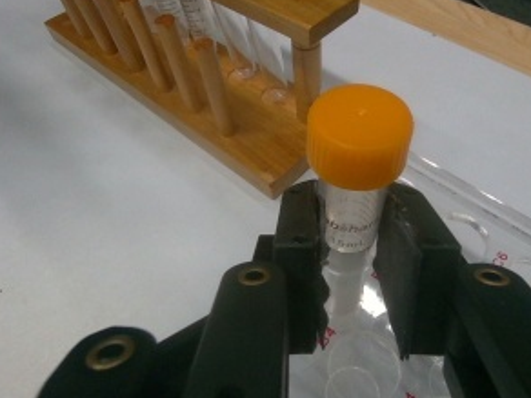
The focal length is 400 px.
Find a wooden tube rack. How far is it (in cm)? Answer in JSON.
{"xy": [304, 8], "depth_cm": 16.7}
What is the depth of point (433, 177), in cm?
22.1
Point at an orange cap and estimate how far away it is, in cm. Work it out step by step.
Pixel: (360, 117)
Opposite edges: (360, 84), (360, 189)
Apparent size = 189 - 84 = 105 px
Actual size ≈ 1.8 cm
Depth = focal length × actual size / apparent size = 400 × 1.8 / 105 = 6.9 cm
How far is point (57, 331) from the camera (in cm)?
17.3
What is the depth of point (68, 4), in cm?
26.1
